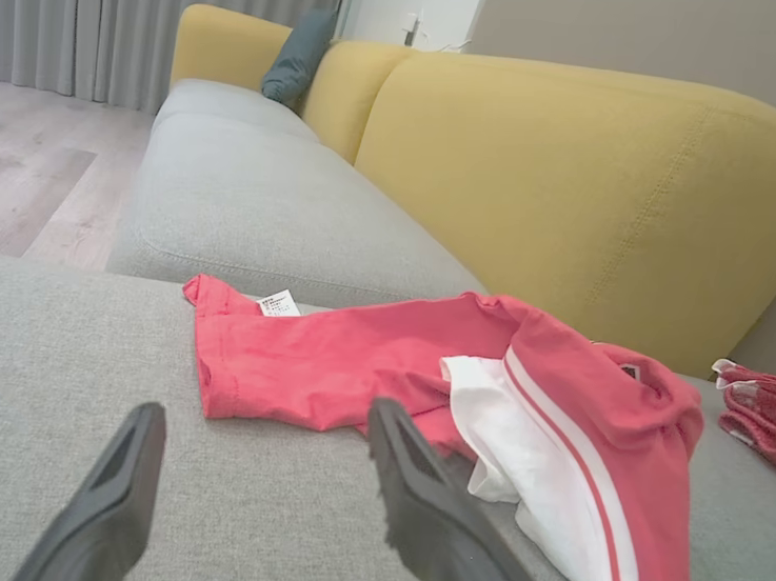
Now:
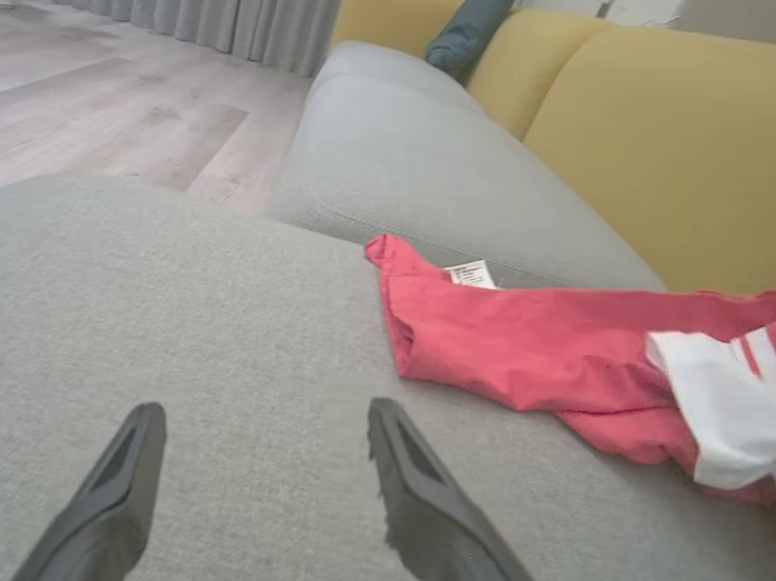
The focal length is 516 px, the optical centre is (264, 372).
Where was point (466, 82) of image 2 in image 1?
[301, 111]
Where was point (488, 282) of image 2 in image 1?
[293, 310]
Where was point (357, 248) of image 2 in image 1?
[178, 290]
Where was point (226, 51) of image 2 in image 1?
[69, 93]
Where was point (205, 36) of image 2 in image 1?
[44, 80]
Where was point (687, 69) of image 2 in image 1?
[472, 89]
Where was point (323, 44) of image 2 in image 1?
[165, 82]
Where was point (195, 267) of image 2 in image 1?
out of view
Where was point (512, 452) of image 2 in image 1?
[314, 473]
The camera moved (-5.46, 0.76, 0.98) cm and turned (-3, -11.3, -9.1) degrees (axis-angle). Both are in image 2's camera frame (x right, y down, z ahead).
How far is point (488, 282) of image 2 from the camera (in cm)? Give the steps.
Match in image 1: (293, 310)
Lens distortion: small
Corrected for the turn = (293, 310) rotated by (3, 11.3, 9.1) degrees = (410, 294)
Parallax in x = 410 - 488 = -78 px
Pixels from centre = 410 - 264 = 146 px
Depth = (focal length · move right - pixels from centre · move ahead) / parallax = (516 · (-5.46) - 146 · 0.98) / (-78) = (-2817.36 - 143.08) / (-78) = -2960.44 / (-78) = 38.0 cm
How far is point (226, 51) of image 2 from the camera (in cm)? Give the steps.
Match in image 1: (69, 93)
Lens distortion: small
Corrected for the turn = (69, 93) rotated by (3, 11.3, 9.1) degrees = (221, 51)
Parallax in x = 221 - 226 = -5 px, too small to triangulate
Depth by eye ≈ 341.6 cm
